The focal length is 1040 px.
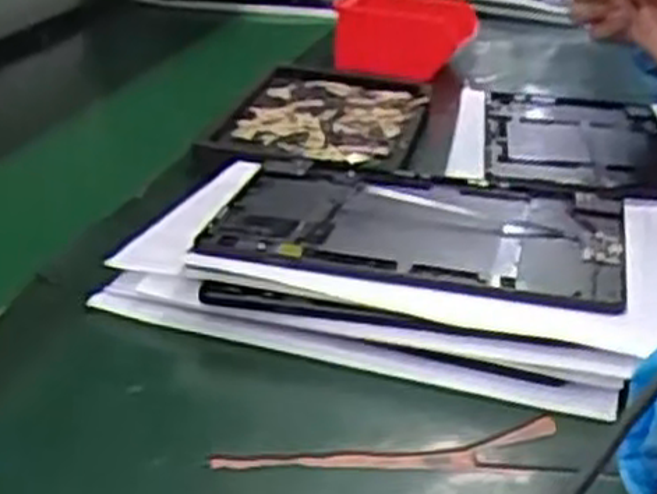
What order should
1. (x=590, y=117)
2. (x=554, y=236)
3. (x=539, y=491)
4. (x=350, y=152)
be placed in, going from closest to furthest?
1. (x=539, y=491)
2. (x=554, y=236)
3. (x=350, y=152)
4. (x=590, y=117)

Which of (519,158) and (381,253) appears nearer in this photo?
(381,253)

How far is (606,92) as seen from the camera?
3.434 feet

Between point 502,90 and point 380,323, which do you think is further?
point 502,90

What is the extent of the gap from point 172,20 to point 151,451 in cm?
93.2

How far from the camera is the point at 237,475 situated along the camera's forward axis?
17.70 inches

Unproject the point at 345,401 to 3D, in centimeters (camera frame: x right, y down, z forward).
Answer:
(0.8, 7.7, 51.9)

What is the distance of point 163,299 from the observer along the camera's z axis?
569mm

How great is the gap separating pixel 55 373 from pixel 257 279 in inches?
4.61

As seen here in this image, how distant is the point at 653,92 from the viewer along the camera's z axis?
105.1cm

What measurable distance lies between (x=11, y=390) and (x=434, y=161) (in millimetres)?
499

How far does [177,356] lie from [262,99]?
374 millimetres

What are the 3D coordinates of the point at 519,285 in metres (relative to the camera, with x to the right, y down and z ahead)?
(0.103, 0.021, 0.564)

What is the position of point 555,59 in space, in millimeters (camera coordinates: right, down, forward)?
(266, -219, 1220)

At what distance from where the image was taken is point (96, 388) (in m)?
0.502

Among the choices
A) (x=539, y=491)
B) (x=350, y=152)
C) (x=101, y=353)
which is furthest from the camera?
(x=350, y=152)

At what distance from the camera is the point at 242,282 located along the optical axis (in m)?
0.562

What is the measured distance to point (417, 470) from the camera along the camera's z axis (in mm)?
463

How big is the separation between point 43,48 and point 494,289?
0.819 m

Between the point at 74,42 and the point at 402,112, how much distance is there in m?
0.538

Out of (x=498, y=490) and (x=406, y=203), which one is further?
(x=406, y=203)

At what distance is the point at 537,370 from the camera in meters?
0.526

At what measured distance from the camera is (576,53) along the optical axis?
119.6 centimetres
